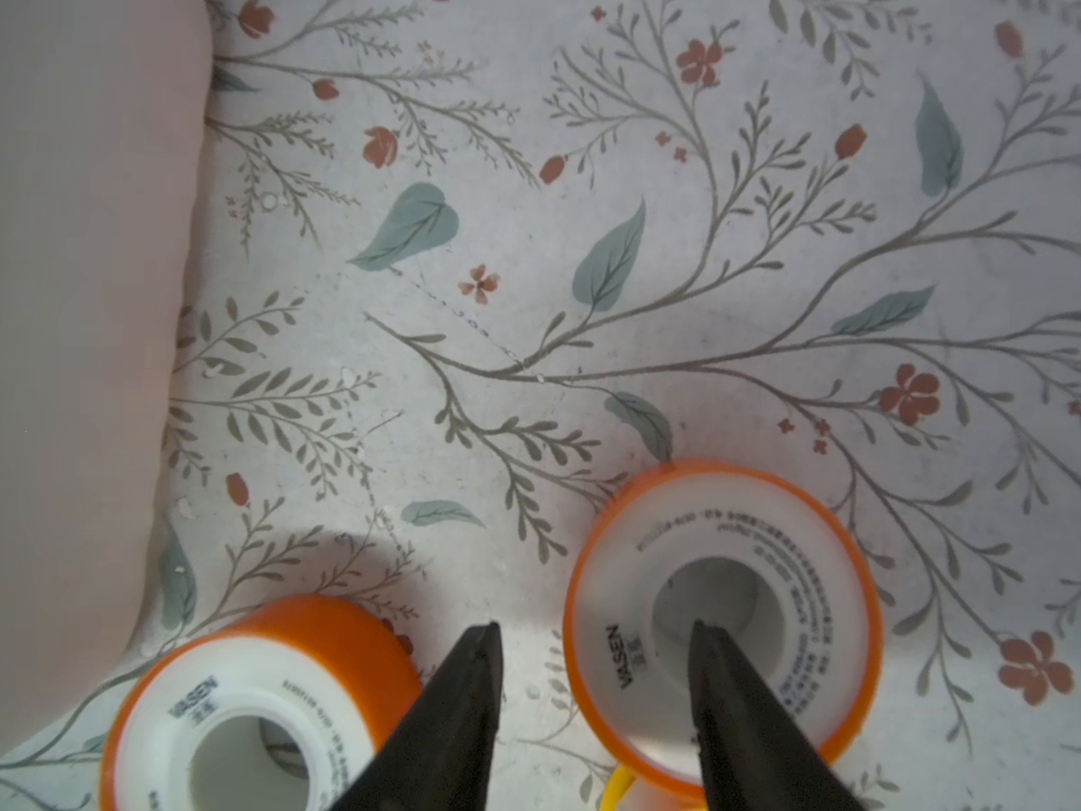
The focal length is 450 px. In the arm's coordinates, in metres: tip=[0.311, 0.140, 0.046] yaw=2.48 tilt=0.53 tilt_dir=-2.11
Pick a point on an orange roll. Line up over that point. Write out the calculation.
Orange roll: at (817, 597)
Where the gripper would land: (597, 642)
Offset right in the image ≈ 0.048 m
Offset up in the image ≈ 0.010 m
Image right, in the arm's axes = (cos(yaw), sin(yaw)) = (cos(2.48), sin(2.48)) = (-0.789, 0.614)
Image up, in the arm's axes = (-sin(yaw), cos(yaw)) = (-0.614, -0.789)
Move = offset right × image right + offset up × image up = 0.048 × (-0.789, 0.614) + 0.010 × (-0.614, -0.789) = (-0.044, 0.022) m
Target = tip + move = (0.311, 0.140) + (-0.044, 0.022) = (0.267, 0.162) m
Distance to move = √((-0.044)² + 0.022²) = 0.049 m
Lined up already (within 0.02 m)? 0.049 ≥ 0.02, so no
